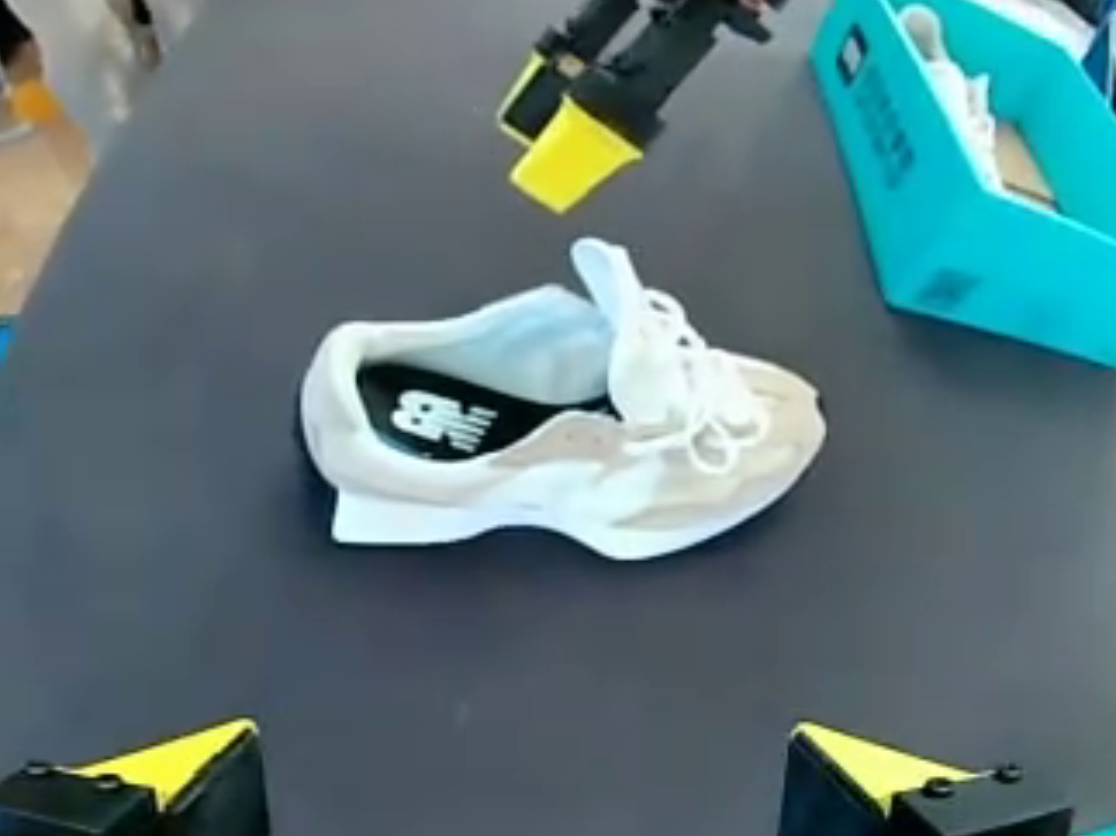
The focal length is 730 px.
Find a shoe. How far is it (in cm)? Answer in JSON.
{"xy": [571, 416], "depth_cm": 31.4}
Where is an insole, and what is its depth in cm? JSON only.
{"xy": [450, 419], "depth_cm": 35.9}
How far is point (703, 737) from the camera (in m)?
0.366
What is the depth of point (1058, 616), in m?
0.417
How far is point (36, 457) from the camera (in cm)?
38.6
